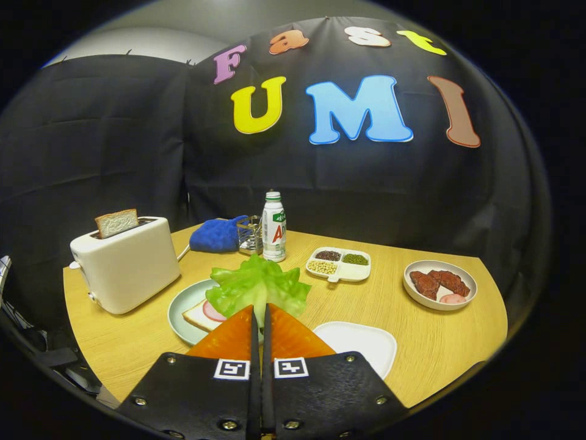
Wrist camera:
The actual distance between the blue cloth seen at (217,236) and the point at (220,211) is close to 45.4 cm.
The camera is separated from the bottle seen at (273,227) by 50.4 cm.
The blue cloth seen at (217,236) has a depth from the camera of 57.9 cm.
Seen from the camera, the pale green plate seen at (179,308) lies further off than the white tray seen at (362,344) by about 5.4 cm.
